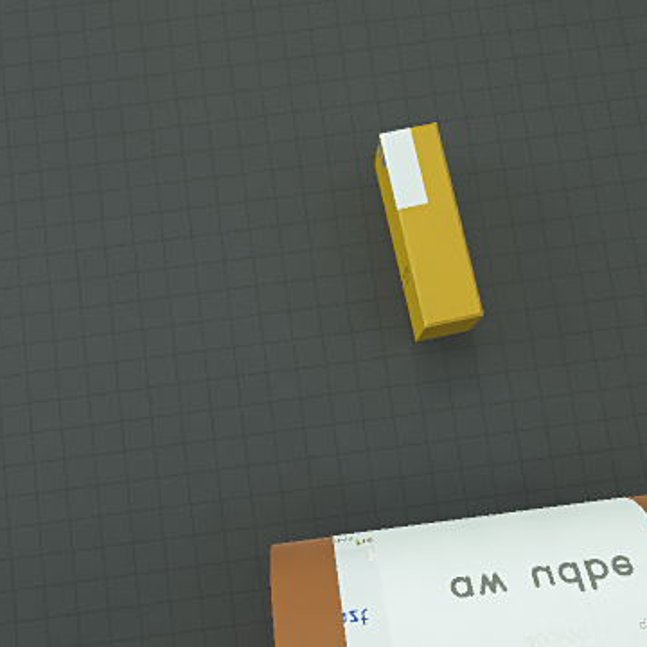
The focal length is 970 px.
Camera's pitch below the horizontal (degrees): 81 deg
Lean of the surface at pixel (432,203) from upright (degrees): 90 deg
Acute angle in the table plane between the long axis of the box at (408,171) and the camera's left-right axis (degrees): 78 deg
